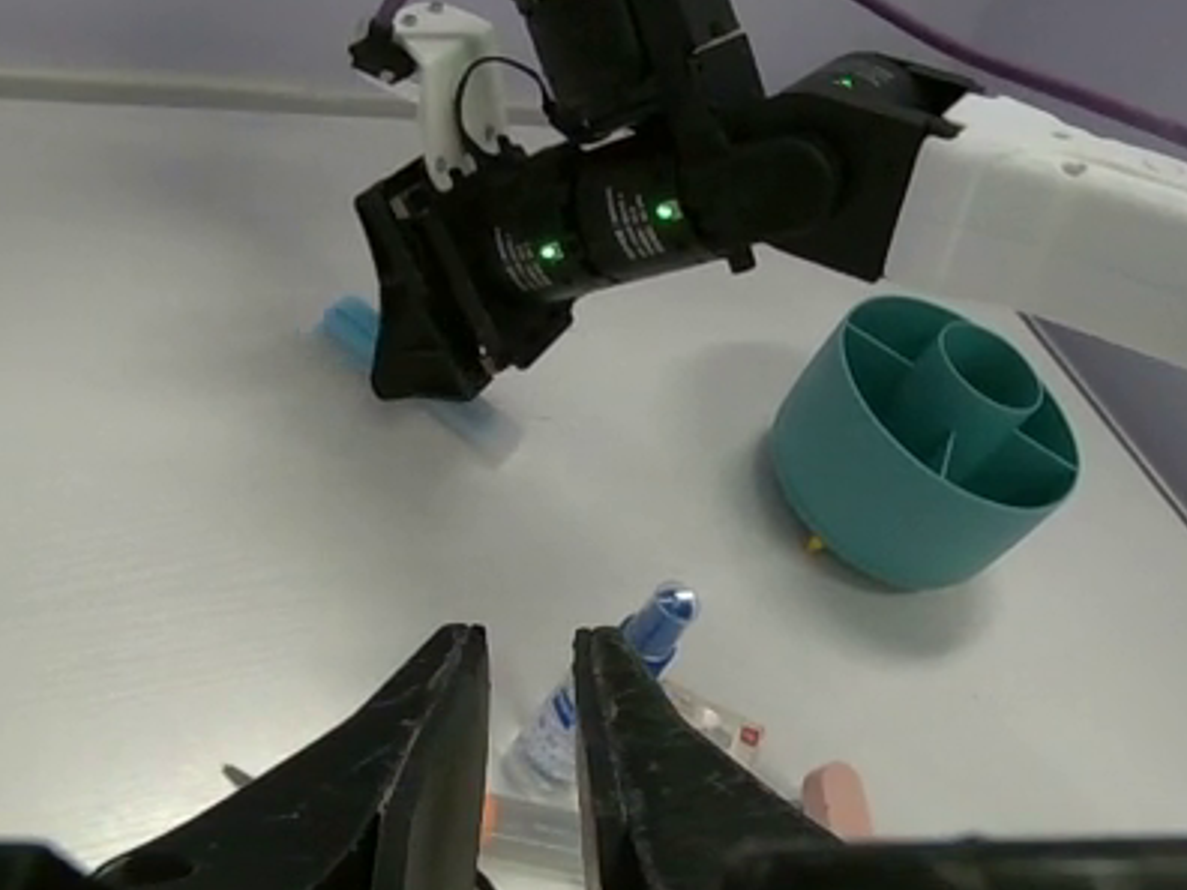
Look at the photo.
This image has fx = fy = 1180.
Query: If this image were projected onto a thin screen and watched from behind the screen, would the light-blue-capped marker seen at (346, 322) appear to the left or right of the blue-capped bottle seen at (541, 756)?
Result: Right
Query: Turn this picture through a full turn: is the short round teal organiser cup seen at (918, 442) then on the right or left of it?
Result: Right
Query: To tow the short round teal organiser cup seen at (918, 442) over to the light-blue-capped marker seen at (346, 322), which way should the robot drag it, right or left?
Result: Left
